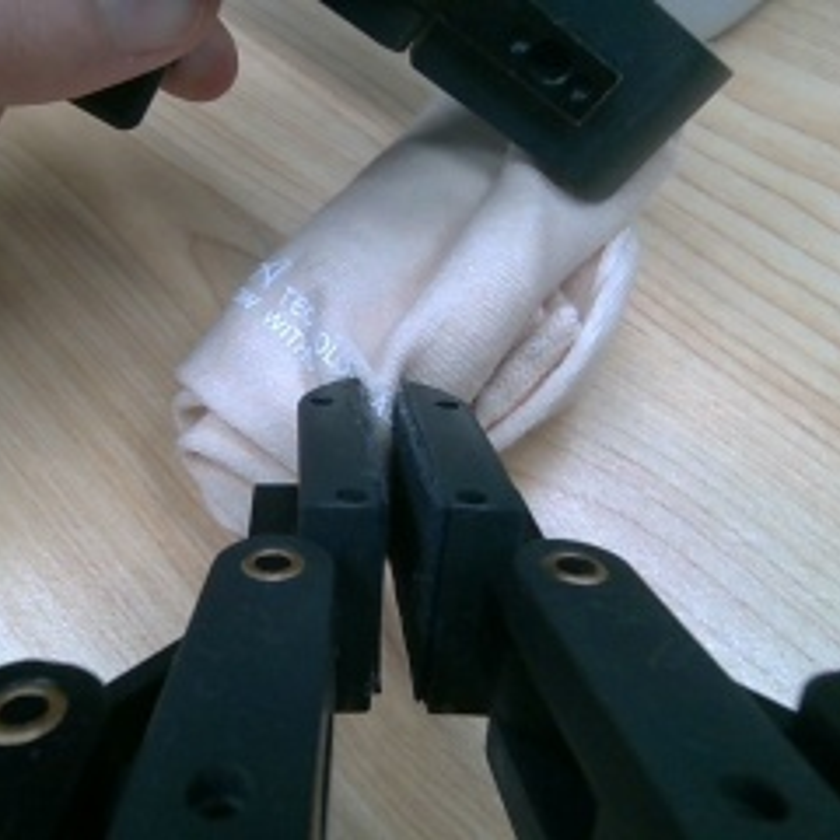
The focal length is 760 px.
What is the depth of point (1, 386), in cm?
14.4
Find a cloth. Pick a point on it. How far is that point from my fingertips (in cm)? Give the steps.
Where the fingertips would meet: at (374, 463), depth ≈ 11.2 cm
Cloth: at (453, 281), depth ≈ 9.5 cm
Forward = object depth − fingertip depth = 9.5 − 11.2 = -1.7 cm
Right of the fingertips ≈ 0.8 cm
Down from the fingertips ≈ -2.4 cm
Total distance = √(forward² + right² + down²) = √((-1.7)² + 0.8² + (-2.4)²) = 3.0 cm
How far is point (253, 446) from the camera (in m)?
0.102
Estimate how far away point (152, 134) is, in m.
0.177
